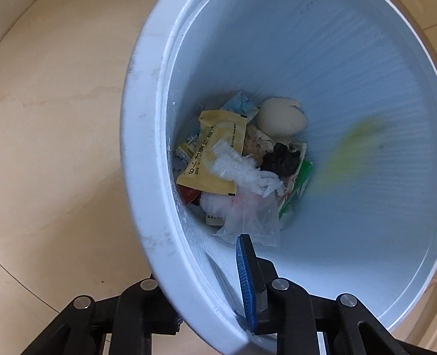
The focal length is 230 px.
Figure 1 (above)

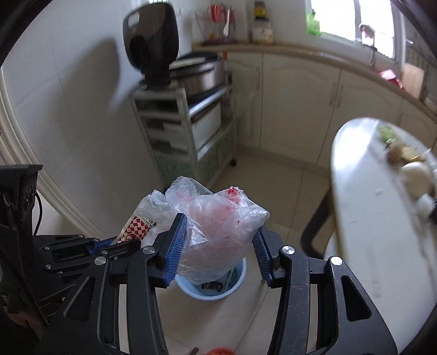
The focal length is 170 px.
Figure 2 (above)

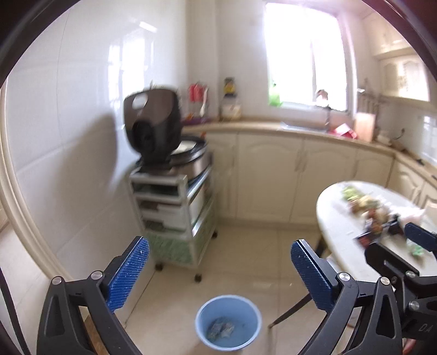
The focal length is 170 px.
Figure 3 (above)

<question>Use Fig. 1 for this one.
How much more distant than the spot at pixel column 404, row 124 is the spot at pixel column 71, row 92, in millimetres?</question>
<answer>128mm behind.</answer>
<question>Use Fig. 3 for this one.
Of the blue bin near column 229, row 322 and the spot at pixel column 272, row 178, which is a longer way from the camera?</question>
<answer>The spot at pixel column 272, row 178, it's more distant.</answer>
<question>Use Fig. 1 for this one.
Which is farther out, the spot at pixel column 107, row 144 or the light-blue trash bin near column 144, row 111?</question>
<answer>The spot at pixel column 107, row 144 is further.</answer>
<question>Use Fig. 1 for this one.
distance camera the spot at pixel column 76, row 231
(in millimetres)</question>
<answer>About 286mm.</answer>
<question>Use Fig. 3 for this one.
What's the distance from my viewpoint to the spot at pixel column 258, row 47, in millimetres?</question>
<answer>Somewhere near 1109mm.</answer>
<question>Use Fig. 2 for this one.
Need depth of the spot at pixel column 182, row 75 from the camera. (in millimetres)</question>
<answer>496mm or so.</answer>
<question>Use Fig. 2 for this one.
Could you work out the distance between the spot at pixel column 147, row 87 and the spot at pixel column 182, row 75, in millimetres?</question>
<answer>I'd say 175mm.</answer>
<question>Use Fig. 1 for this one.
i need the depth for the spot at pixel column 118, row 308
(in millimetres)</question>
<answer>About 65mm.</answer>
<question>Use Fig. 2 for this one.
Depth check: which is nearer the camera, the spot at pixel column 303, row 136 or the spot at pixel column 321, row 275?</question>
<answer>The spot at pixel column 321, row 275 is closer to the camera.</answer>
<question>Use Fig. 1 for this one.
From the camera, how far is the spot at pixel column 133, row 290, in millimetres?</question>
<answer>Approximately 76mm.</answer>
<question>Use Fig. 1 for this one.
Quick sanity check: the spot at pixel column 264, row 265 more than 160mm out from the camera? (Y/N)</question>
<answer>N</answer>
